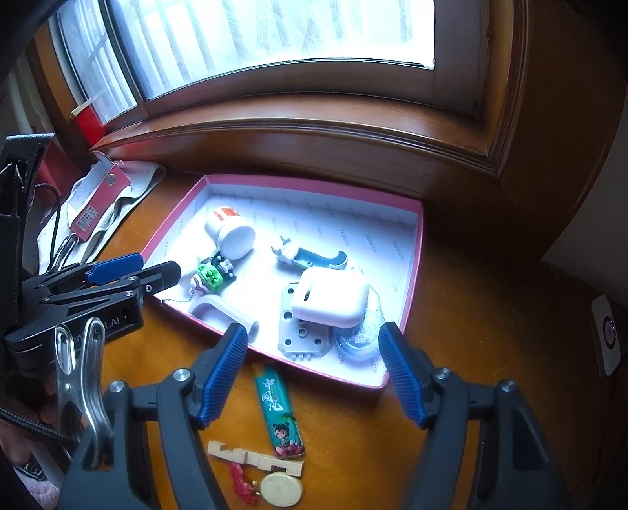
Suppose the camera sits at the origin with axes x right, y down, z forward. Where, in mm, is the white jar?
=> (-76, -26, 212)
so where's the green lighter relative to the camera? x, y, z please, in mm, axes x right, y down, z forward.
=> (-20, 126, 136)
